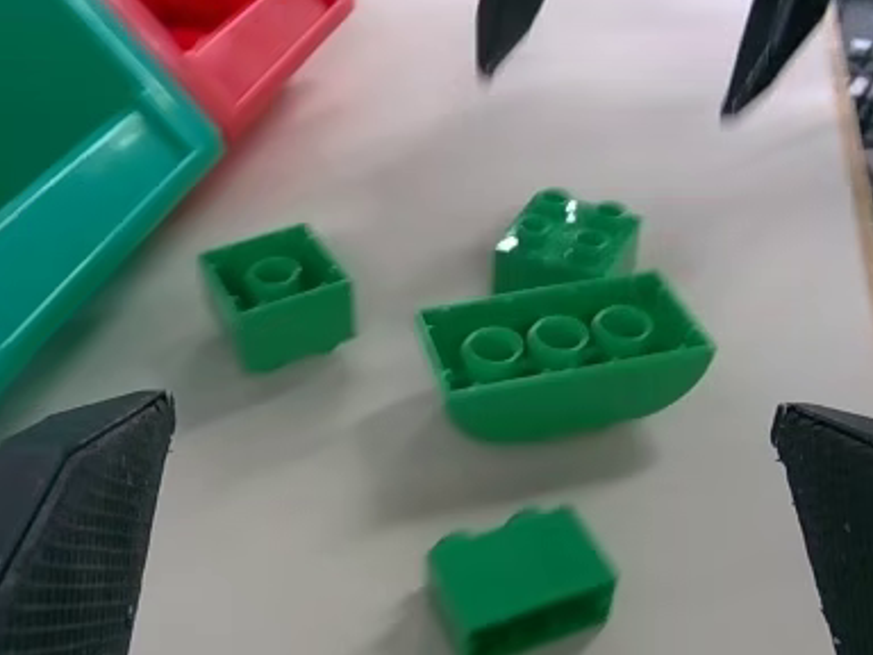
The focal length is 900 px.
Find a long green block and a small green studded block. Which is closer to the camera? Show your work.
Long green block: pixel (546, 362), depth ~ 20.5 cm
Small green studded block: pixel (280, 294), depth ~ 22.9 cm
Compare the depths: 20.5 < 22.9
Answer: long green block
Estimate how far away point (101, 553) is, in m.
0.08
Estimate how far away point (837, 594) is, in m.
0.09
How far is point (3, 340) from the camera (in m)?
0.20
